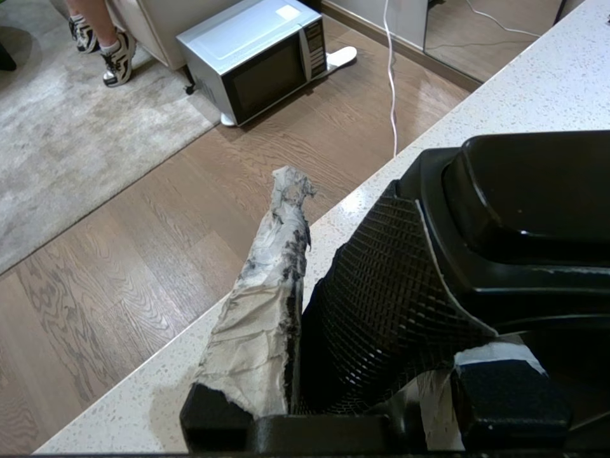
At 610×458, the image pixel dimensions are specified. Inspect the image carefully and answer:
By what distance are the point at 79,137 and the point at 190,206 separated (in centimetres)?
76.2

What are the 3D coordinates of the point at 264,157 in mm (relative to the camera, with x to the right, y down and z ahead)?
(-166, -290, 1689)

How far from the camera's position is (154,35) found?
170.0 centimetres

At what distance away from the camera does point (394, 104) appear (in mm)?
1732

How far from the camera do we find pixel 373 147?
1625 millimetres

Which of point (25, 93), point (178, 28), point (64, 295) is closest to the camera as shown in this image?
point (64, 295)

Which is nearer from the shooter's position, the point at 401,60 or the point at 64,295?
the point at 64,295

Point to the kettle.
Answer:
(572,210)

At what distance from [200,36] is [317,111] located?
0.563 meters

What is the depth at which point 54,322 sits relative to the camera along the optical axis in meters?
1.431

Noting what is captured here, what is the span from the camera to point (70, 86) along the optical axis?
216.7cm

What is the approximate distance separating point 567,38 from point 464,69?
4.246 ft

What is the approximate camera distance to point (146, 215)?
63.96 inches

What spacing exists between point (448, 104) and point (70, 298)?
163.4 centimetres

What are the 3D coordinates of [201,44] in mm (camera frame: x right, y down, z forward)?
(-413, -736, 1660)

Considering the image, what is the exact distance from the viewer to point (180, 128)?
186.1 centimetres

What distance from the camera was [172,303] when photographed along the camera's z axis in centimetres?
140.5

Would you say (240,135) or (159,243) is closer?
(159,243)
